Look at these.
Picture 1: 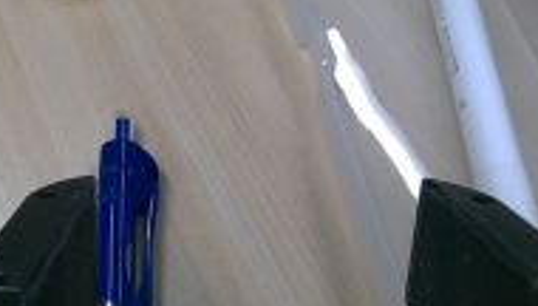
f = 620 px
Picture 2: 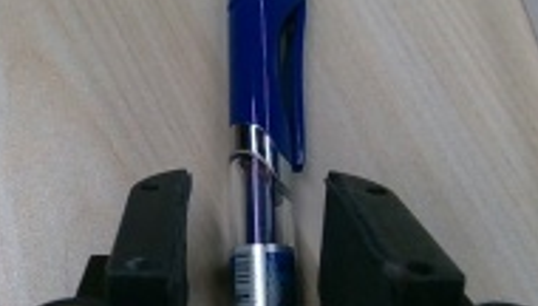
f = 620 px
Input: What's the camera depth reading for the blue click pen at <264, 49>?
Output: approx. 118 millimeters
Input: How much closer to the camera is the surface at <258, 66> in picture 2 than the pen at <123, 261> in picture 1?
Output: 28 millimeters
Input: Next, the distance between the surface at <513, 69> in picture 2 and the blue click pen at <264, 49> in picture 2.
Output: approx. 54 millimeters
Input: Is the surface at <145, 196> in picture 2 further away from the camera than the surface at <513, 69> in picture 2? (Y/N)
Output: N
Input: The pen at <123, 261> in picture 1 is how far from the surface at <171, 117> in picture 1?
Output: approx. 49 millimeters
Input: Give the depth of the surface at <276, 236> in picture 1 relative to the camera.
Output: approx. 161 millimeters
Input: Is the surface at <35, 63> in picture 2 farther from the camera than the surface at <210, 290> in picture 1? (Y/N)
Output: N
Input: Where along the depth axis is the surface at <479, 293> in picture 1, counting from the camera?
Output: approx. 85 millimeters
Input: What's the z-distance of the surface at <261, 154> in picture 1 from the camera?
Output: approx. 172 millimeters
